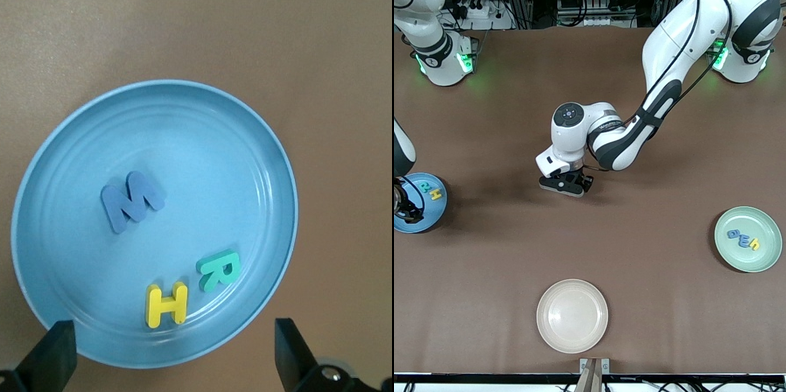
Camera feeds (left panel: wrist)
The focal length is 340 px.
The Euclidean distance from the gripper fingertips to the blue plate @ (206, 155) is 12.7 centimeters.
